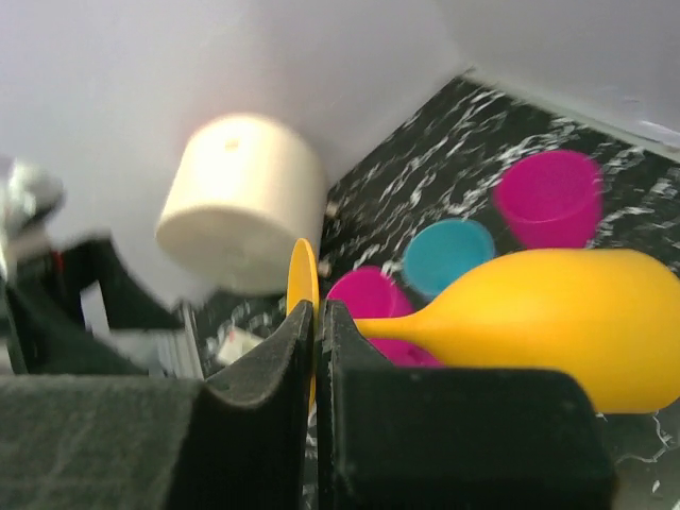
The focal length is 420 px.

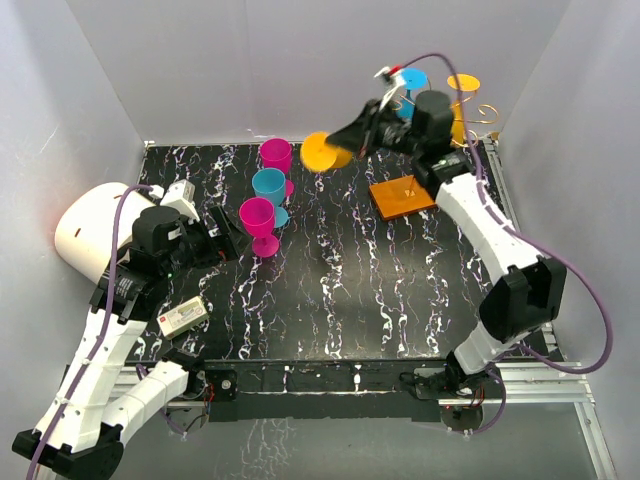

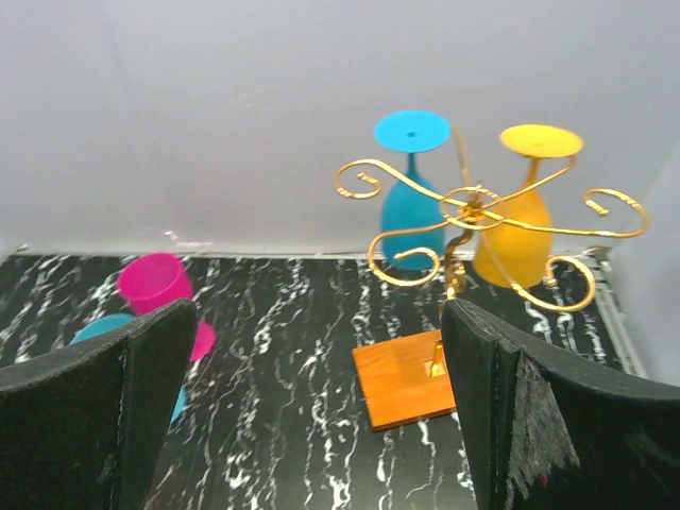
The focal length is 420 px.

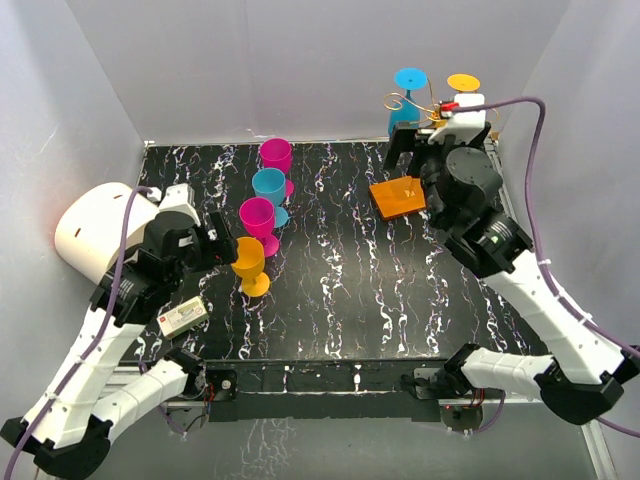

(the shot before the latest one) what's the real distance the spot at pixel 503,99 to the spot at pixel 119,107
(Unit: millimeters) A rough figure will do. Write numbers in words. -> five hundred sixty-five millimetres
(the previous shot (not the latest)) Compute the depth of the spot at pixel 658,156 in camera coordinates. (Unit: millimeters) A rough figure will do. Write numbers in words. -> six hundred twenty-five millimetres
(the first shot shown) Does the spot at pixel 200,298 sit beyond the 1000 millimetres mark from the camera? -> nope
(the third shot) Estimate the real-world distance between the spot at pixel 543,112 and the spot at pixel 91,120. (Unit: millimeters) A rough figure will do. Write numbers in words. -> six hundred eighty millimetres
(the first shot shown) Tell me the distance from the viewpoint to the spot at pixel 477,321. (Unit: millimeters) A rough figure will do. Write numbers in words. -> one hundred seventy-seven millimetres
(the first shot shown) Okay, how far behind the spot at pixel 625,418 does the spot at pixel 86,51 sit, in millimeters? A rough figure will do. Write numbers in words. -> one hundred eighty-six millimetres
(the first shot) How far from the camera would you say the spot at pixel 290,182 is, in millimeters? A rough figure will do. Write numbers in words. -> six hundred millimetres
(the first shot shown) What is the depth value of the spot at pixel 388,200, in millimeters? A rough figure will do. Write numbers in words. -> seven hundred nine millimetres
